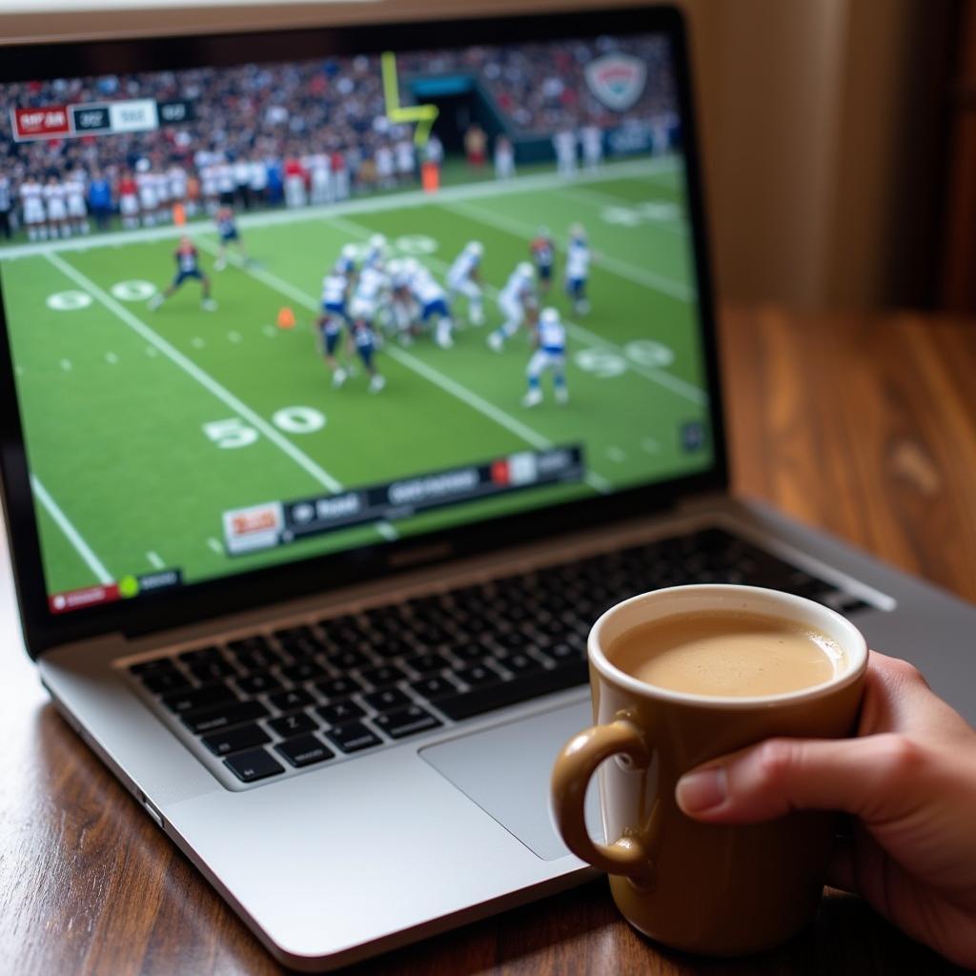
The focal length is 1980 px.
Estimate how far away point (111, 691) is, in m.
0.714
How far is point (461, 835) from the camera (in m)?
0.630
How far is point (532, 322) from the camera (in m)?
0.839
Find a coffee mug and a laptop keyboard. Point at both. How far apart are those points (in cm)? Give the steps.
Coffee mug: at (681, 738), depth ≈ 56.4 cm
Laptop keyboard: at (428, 657), depth ≈ 73.5 cm
Difference across the image ≈ 7.8 cm
Depth difference = 73.5 − 56.4 = 17.1 cm
Straight-line distance = √(difference across the image² + depth difference²) = √(7.8² + 17.1²) = 18.8 cm
